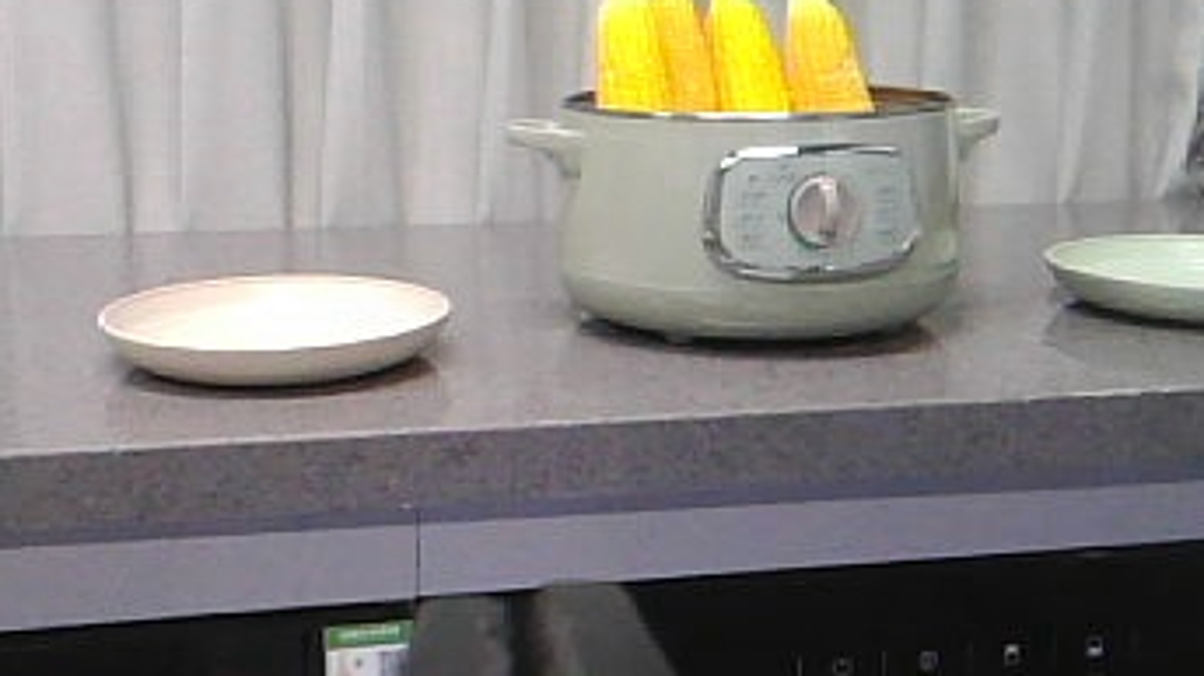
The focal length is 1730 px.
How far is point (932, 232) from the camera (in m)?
0.98
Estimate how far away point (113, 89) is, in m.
1.41
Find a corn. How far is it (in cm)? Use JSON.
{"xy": [820, 54], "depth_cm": 109.1}
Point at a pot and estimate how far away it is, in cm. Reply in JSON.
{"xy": [719, 222], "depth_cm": 94.1}
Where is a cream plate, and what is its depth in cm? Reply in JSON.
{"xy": [278, 309], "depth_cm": 104.0}
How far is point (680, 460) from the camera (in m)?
0.85
